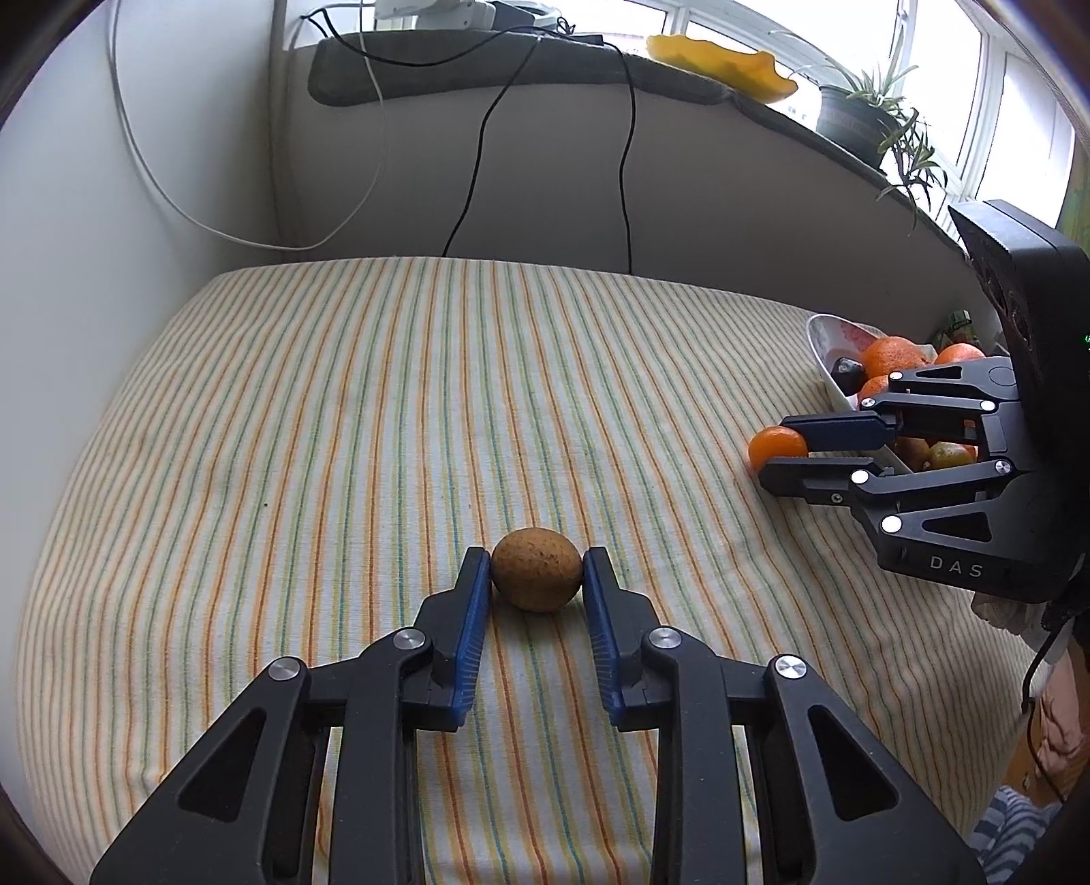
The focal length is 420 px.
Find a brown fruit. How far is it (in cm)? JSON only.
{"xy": [535, 564], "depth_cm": 11.2}
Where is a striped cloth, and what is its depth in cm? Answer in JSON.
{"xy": [297, 468], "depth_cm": 14.1}
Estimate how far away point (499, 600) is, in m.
0.121
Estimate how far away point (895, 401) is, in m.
0.137
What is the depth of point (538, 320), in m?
0.224
